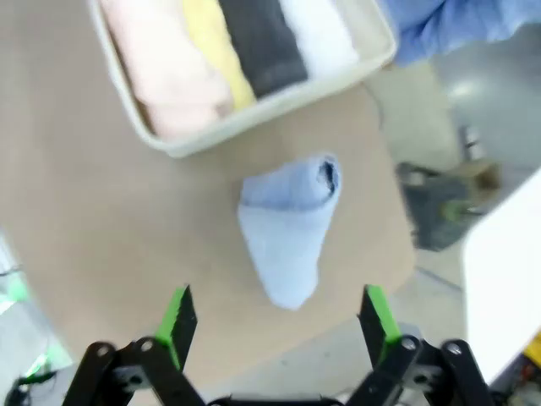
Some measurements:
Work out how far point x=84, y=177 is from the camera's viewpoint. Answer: 36.0 cm
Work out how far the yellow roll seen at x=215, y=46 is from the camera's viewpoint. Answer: 30.4 cm
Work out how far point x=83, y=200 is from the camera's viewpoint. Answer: 36.3 cm
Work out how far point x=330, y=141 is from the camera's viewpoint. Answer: 42.7 cm
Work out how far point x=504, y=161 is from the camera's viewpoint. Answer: 169.1 cm
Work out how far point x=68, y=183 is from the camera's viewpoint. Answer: 35.5 cm
